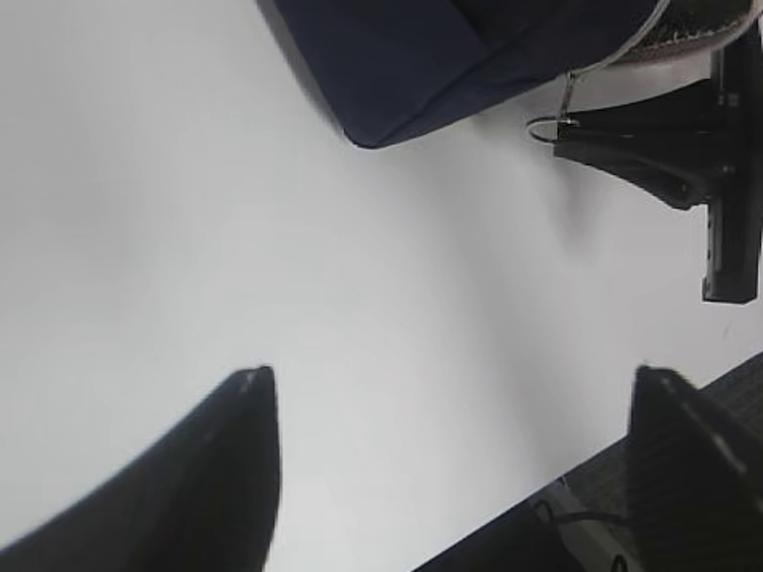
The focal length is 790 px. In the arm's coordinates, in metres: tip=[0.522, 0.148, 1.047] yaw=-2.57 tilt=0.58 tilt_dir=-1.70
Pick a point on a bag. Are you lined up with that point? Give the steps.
Bag: pixel (460, 2)
Going straight down, the gripper lands at: (206, 315)
Gap right in the picture ≈ 0.074 m
Gap up in the picture ≈ 0.125 m
Picture right, in the arm's axes = (cos(yaw), sin(yaw)) = (cos(-2.57), sin(-2.57)) = (-0.841, -0.541)
Picture up, in the arm's axes = (-sin(yaw), cos(yaw)) = (0.541, -0.841)
Move = gap right × picture right + gap up × picture up = 0.074 × (-0.841, -0.541) + 0.125 × (0.541, -0.841) = (0.005, -0.145) m
New position = tip + move = (0.522, 0.148) + (0.005, -0.145) = (0.527, 0.003) m
Distance to move = √(0.005² + (-0.145)²) = 0.145 m
Lined up (within 0.02 m)? 0.145 ≥ 0.02, so no
